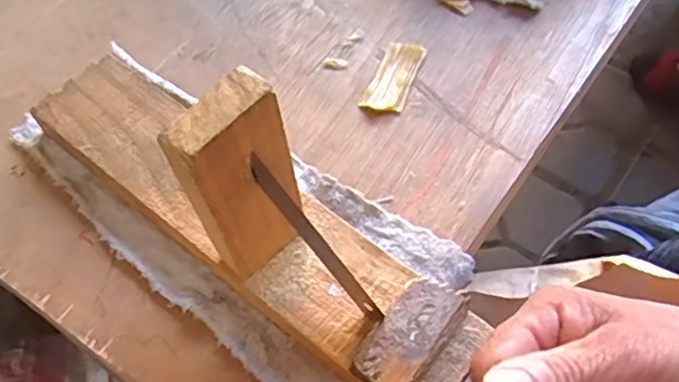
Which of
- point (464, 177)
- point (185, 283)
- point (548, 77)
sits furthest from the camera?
point (548, 77)

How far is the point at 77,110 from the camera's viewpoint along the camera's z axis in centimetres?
36.0

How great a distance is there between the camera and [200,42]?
424mm

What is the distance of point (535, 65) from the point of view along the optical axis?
40.5cm

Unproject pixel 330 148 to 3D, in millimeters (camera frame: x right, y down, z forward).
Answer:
(-5, -23, 369)

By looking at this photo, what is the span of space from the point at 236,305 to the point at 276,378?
4.4cm

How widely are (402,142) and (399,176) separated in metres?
0.025

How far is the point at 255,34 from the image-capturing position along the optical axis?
0.425m

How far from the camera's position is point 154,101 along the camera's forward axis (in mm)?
365

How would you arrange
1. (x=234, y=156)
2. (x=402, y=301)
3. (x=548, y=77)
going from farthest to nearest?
(x=548, y=77)
(x=402, y=301)
(x=234, y=156)

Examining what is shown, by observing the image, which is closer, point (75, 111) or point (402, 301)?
point (402, 301)

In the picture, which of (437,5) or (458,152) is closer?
(458,152)

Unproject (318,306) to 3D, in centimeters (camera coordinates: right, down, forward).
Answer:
(-1.0, 5.4, 29.0)

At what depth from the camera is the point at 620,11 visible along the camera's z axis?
0.429m

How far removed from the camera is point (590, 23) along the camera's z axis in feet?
1.398

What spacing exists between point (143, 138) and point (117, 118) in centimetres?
2.2

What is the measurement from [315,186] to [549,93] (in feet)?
0.520

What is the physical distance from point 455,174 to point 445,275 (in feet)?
0.218

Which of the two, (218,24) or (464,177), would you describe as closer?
(464,177)

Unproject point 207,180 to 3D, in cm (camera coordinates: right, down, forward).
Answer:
(-4.8, -0.3, 23.0)

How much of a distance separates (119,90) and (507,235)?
0.628 metres

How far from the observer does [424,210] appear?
345 millimetres

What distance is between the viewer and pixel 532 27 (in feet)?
1.391
